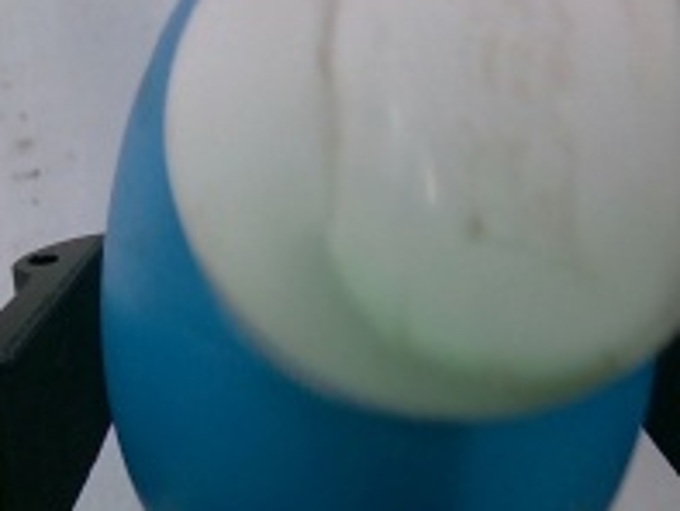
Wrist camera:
Point (56,60) — depth? Answer: approx. 9.6 inches
What's the camera's distance to point (160,12)? Answer: approx. 9.9 inches
How far into the scene is point (43,91), counting from the camera? Answer: approx. 9.5 inches
